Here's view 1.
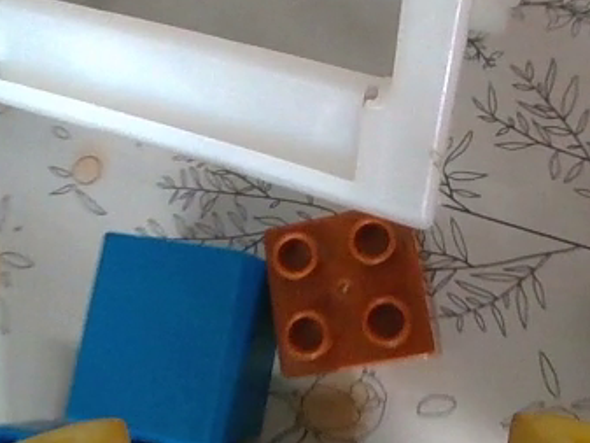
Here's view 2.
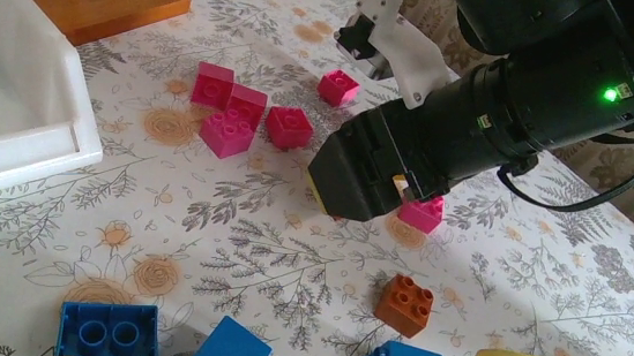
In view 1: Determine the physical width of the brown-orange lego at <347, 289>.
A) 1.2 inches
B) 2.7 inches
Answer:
A) 1.2 inches
